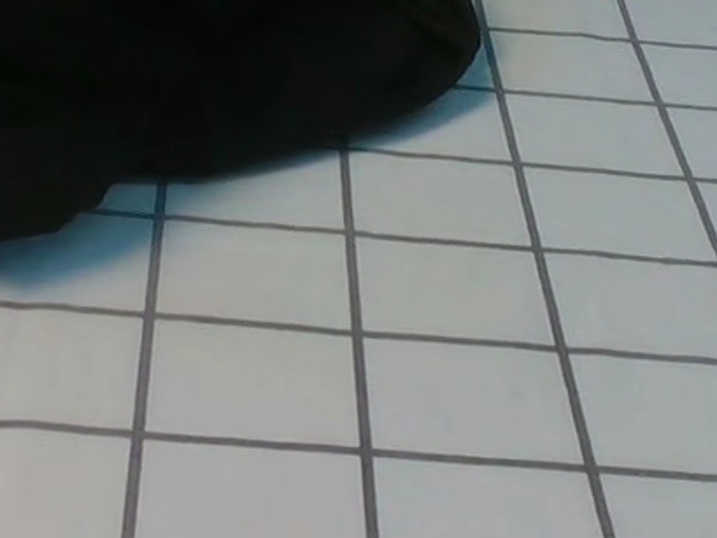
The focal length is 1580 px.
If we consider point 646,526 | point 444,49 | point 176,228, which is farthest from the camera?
point 444,49

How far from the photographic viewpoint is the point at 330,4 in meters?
0.451

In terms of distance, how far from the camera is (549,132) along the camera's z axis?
0.447m

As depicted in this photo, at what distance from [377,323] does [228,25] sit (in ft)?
0.312

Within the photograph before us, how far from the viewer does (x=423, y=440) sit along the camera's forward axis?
0.334m

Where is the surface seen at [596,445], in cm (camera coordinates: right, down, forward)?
(5.1, 3.8, 34.0)

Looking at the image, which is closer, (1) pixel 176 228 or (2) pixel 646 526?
(2) pixel 646 526

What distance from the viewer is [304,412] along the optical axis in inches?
13.21

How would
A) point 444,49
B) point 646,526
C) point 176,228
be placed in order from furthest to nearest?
point 444,49
point 176,228
point 646,526

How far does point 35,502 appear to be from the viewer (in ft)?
0.992

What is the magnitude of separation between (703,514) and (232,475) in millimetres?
97

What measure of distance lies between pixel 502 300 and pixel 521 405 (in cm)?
3.9

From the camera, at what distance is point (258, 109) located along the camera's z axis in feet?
1.350

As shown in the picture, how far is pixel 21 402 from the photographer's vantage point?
32.5 cm

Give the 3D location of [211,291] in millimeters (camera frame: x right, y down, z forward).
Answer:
(-34, 5, 364)

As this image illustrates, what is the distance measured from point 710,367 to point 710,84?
13.9 cm

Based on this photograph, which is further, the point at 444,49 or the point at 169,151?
the point at 444,49

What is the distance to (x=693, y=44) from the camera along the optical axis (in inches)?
19.72

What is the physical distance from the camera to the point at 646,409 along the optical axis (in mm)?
354

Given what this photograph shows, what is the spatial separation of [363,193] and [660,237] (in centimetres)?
7.7

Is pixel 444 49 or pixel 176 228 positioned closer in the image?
pixel 176 228

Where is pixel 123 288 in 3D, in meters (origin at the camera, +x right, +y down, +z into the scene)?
(-0.054, 0.004, 0.361)

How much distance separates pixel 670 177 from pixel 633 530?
140 mm
